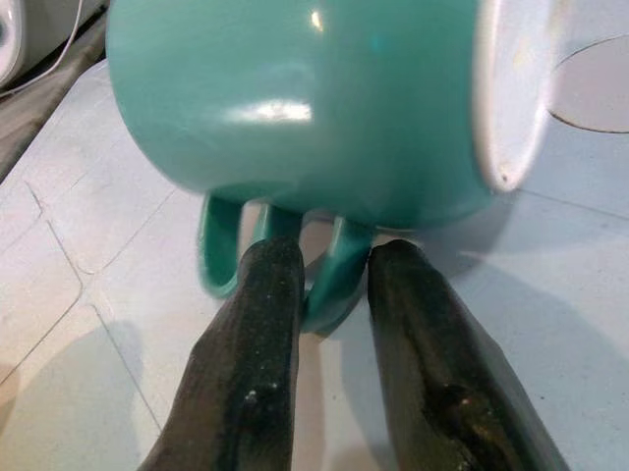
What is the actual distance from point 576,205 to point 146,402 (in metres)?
0.130

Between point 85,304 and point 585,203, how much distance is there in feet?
0.582

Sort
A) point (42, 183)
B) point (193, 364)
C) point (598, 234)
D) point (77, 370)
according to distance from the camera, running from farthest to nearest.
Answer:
point (42, 183), point (77, 370), point (598, 234), point (193, 364)

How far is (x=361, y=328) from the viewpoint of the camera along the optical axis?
0.331ft

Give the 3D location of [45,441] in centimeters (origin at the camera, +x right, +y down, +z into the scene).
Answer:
(-8.4, 6.5, 12.4)

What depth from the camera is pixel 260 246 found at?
0.303 feet

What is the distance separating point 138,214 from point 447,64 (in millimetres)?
167

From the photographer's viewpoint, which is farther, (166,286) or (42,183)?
(42,183)

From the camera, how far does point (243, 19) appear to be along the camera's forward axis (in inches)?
2.82

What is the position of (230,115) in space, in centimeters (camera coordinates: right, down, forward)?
(-1.7, -2.3, 7.8)

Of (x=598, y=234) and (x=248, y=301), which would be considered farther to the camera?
(x=598, y=234)

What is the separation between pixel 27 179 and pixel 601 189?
0.353 m

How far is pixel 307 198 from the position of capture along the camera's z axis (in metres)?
0.088

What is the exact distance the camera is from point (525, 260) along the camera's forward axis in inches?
3.87

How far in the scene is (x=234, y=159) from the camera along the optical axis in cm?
8.4

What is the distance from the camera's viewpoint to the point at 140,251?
0.169 m

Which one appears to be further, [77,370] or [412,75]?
[77,370]

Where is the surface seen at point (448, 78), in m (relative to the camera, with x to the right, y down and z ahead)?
(0.021, -0.024, 0.062)

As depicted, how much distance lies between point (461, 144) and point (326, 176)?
0.025 m

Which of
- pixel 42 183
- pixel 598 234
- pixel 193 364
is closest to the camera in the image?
pixel 193 364

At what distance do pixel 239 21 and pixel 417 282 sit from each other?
0.058 m

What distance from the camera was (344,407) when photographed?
0.090m

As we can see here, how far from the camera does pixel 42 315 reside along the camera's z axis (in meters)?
0.171
